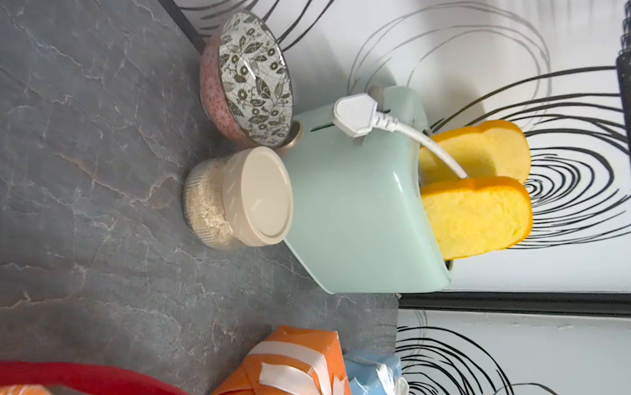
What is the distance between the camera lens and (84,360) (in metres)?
0.230

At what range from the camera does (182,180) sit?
0.337 metres

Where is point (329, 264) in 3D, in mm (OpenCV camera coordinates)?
(12, 76, 462)

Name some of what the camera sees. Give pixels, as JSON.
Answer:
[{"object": "dark red ribbon", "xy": [102, 380]}]

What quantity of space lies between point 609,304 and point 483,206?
488 millimetres

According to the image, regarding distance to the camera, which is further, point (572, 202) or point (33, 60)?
point (572, 202)

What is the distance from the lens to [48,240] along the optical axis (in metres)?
0.221

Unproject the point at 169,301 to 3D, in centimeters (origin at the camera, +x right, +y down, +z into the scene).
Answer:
(-12.6, 8.4, 30.5)

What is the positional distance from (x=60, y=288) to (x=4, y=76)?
0.132 metres

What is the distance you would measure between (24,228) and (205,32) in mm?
285

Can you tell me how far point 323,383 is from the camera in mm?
355

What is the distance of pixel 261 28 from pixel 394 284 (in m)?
0.300

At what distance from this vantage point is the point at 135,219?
0.932 feet

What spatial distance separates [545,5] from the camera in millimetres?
387

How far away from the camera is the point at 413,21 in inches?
16.08

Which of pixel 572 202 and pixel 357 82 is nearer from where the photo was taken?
pixel 357 82

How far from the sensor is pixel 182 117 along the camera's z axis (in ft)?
1.139
